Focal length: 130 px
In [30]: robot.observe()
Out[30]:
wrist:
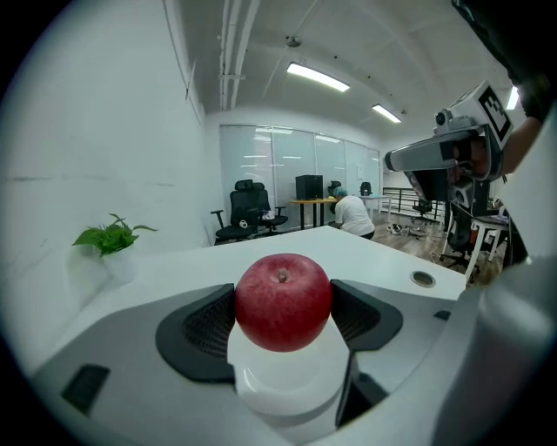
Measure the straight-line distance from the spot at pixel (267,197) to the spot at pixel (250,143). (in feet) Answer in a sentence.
The straight-line distance between the spot at pixel (267,197) and the spot at pixel (250,143) is 3.9 ft.
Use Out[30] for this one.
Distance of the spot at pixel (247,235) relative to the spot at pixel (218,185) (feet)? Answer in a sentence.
From the spot at pixel (218,185) to the spot at pixel (247,235) it is 4.2 ft.
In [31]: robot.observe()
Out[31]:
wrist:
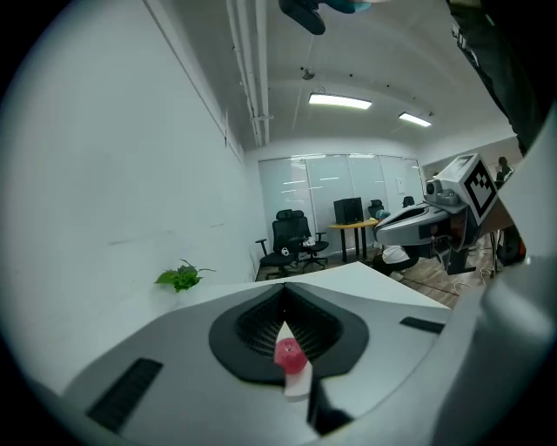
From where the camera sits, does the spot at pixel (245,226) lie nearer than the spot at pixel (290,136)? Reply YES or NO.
YES
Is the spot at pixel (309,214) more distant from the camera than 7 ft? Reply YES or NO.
YES
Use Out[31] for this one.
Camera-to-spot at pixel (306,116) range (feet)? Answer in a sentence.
The estimated depth of the spot at pixel (306,116) from the camera is 8.8 ft.
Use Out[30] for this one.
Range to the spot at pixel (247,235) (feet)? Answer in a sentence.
The photo places the spot at pixel (247,235) at a depth of 5.5 ft.
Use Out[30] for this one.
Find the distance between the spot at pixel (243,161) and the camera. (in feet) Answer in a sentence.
The z-distance from the camera to the spot at pixel (243,161) is 7.9 ft.
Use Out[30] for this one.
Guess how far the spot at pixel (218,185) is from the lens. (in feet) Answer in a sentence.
The z-distance from the camera to the spot at pixel (218,185) is 7.6 ft.
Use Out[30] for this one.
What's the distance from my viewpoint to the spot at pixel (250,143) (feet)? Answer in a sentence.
Seen from the camera, the spot at pixel (250,143) lies at a depth of 7.8 ft.
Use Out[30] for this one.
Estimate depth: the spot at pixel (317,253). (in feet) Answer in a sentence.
Measured from the camera, the spot at pixel (317,253) is 1.3 ft away.
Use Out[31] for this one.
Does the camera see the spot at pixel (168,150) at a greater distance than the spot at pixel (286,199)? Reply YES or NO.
NO
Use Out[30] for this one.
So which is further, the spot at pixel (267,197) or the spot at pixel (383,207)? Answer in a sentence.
Comparing how far the spot at pixel (267,197) and the spot at pixel (383,207) are from the camera, the farther is the spot at pixel (383,207).
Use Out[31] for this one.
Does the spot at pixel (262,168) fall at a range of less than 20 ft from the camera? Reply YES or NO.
YES
